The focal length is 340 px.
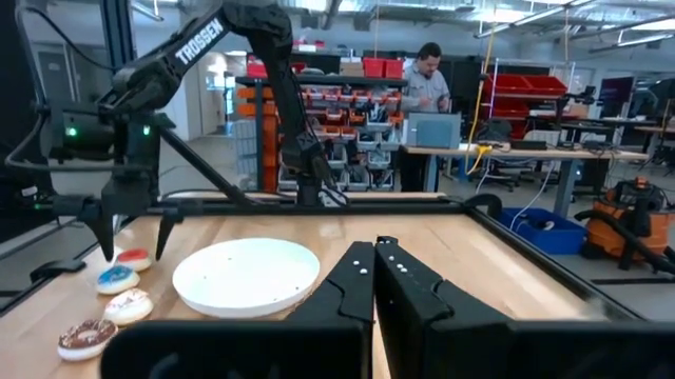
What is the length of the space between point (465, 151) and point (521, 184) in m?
2.028

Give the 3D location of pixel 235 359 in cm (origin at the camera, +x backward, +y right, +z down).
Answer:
(-3.6, -1.1, 1.8)

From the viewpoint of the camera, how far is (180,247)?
0.565 metres

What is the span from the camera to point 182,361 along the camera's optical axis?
36 mm

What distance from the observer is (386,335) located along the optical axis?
0.285ft

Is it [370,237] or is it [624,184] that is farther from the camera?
[624,184]

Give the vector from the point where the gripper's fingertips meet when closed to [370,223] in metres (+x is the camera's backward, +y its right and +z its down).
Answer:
(-0.603, 0.054, 0.049)

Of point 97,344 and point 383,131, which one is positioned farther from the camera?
point 383,131

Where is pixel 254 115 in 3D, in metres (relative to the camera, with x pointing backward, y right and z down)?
(-2.577, -0.641, -0.574)

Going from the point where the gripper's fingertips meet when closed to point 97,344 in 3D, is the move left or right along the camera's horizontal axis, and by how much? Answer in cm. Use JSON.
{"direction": "left", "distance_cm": 24.3}

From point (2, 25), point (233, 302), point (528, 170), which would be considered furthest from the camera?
point (528, 170)

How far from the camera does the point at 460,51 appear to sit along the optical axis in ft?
15.566

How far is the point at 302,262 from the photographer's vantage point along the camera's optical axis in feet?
1.629

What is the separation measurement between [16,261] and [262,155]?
5.368 feet

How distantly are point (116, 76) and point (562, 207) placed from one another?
3.133 m

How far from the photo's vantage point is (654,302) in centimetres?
187.7

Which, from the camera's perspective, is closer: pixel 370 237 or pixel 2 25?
pixel 370 237

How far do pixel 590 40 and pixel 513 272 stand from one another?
223.45 inches

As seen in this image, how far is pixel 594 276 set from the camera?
6.997ft

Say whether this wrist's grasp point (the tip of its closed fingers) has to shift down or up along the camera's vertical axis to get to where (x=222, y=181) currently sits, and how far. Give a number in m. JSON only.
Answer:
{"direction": "up", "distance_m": 0.038}

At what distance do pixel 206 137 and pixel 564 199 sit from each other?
13.840 ft

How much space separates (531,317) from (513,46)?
5298 mm

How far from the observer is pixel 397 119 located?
8.020 ft

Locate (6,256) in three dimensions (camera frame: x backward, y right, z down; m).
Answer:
(-2.113, -2.077, 0.408)

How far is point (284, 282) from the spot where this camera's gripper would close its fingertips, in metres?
0.375

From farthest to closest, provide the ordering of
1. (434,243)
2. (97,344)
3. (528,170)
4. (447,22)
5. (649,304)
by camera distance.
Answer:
1. (447,22)
2. (528,170)
3. (649,304)
4. (434,243)
5. (97,344)

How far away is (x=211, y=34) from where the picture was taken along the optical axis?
1.689 feet
